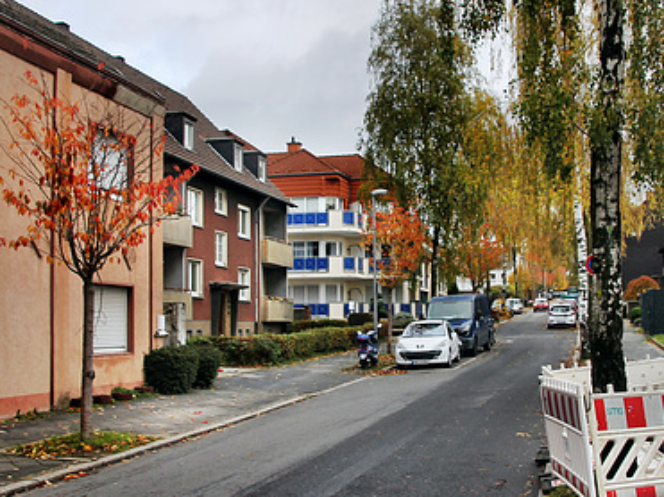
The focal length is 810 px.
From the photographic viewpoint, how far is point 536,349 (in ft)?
102

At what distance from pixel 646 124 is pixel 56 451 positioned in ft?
28.1

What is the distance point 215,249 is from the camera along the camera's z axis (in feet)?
111

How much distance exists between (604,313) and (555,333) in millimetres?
36729

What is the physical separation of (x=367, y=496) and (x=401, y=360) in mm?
16568

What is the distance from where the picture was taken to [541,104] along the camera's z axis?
25.4 ft

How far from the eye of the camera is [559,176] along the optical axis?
8.39 metres

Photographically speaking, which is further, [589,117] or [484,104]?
[484,104]

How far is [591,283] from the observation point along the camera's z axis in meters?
8.55

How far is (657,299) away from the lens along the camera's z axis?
3838cm

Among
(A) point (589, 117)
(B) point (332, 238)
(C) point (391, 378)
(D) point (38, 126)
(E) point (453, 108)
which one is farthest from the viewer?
(B) point (332, 238)

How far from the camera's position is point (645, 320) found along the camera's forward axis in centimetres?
4056

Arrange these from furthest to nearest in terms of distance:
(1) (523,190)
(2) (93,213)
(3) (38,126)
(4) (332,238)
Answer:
(4) (332,238), (1) (523,190), (3) (38,126), (2) (93,213)

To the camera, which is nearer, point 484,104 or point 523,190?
point 523,190

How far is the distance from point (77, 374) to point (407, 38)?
18695 millimetres

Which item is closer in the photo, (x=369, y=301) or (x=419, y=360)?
(x=419, y=360)

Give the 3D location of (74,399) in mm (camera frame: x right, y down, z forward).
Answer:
(-4894, 2890, 15775)

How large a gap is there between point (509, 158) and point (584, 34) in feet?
34.9

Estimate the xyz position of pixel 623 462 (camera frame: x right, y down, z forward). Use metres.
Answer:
(2.33, 1.71, 6.29)

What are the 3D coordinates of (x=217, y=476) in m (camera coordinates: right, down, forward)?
(-1.32, 2.64, 9.44)

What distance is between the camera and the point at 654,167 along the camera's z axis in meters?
7.87

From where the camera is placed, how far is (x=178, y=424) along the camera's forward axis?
13898mm

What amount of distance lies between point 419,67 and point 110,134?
62.1 feet
